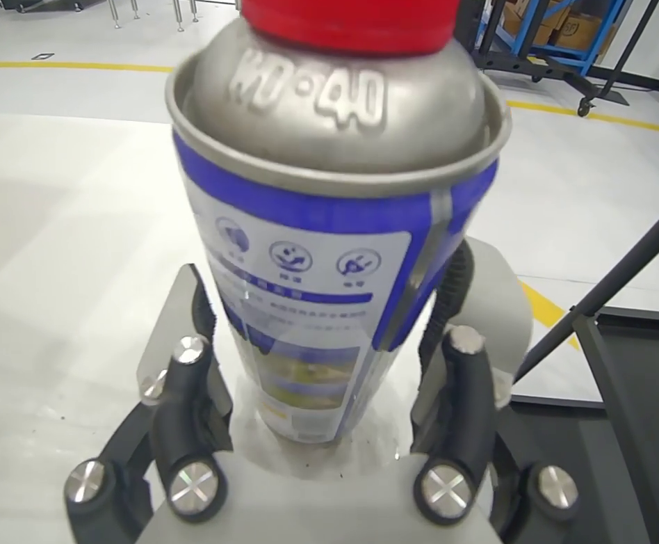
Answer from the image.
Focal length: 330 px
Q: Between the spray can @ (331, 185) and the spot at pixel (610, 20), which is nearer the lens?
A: The spray can @ (331, 185).
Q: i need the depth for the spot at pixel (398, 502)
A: 5.6 cm.
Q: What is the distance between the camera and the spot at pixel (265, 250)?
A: 6.2 cm.
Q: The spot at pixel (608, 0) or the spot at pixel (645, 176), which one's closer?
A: The spot at pixel (645, 176).
